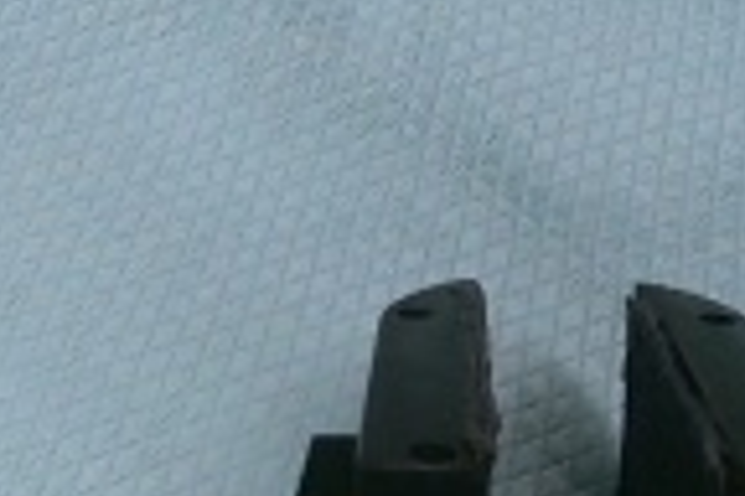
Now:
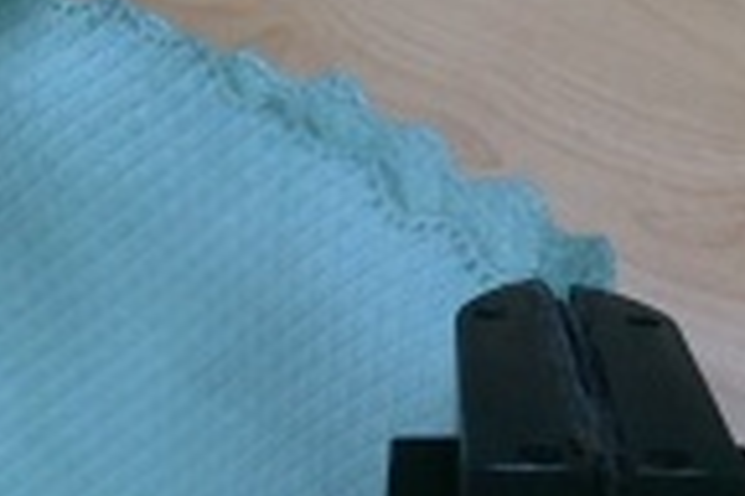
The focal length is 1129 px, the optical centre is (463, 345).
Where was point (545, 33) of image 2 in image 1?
out of view
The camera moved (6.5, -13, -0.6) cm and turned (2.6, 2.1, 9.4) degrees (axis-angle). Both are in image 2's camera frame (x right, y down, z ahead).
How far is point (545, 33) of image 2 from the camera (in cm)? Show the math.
Match in image 1: out of view, so can't triangulate
Depth by eye ~ 23.3 cm
